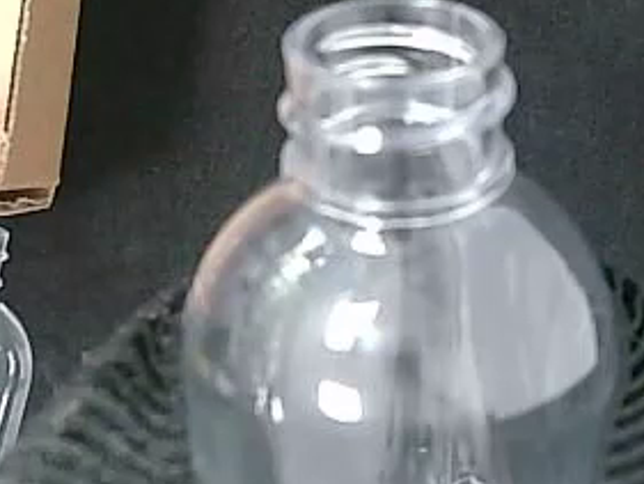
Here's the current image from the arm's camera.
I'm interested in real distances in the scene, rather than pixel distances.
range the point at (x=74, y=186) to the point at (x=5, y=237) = 0.023 meters.
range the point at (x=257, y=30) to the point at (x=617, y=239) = 0.104 meters.
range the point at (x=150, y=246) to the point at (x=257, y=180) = 0.030 meters.
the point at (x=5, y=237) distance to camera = 0.240 meters.
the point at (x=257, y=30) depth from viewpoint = 0.254 meters.
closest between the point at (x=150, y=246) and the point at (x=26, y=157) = The point at (x=26, y=157).
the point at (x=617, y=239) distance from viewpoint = 0.258 meters.
